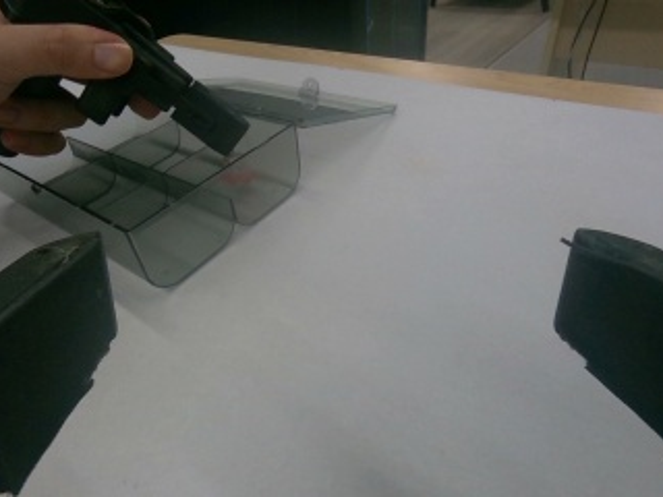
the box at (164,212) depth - 20.5 cm
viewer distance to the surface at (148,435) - 16.6 cm
